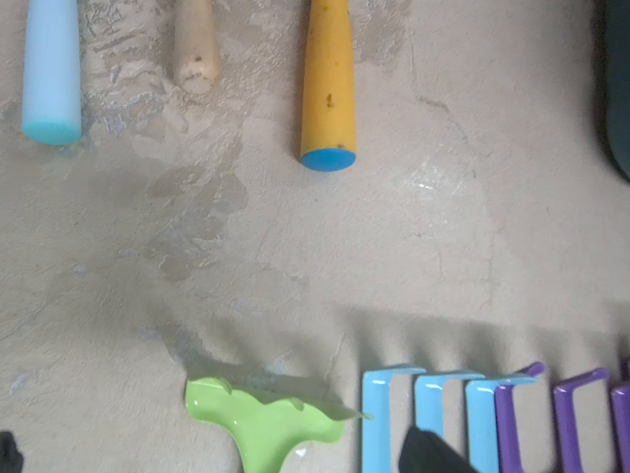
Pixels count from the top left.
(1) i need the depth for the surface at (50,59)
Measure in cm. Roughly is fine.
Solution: 15 centimeters
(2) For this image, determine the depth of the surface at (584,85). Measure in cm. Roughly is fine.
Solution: 27 centimeters
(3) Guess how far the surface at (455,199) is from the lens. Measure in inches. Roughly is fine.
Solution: 9 inches
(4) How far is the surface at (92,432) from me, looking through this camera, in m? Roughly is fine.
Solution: 0.15 meters
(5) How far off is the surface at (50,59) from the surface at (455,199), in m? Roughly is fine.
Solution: 0.21 meters
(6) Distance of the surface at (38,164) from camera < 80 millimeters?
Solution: no
